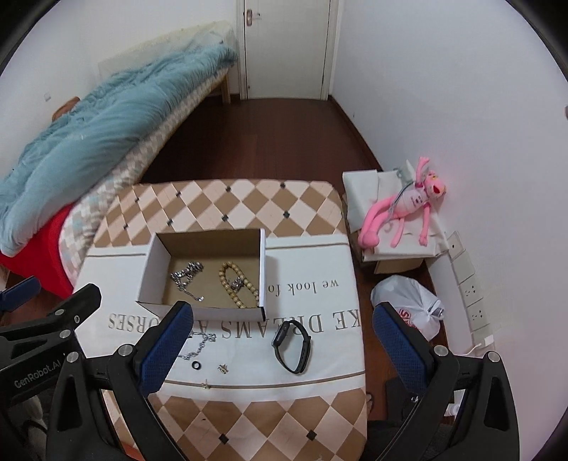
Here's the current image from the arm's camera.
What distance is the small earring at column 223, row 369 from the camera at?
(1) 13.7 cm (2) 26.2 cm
(2) 26.2 cm
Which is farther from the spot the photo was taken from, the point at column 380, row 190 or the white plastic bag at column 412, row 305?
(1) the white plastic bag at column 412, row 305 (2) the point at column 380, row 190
(2) the point at column 380, row 190
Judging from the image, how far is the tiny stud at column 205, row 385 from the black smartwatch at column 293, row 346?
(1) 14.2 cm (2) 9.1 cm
(1) 14.2 cm
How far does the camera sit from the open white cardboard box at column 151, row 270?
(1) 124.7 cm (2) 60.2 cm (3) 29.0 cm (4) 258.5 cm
(3) 29.0 cm
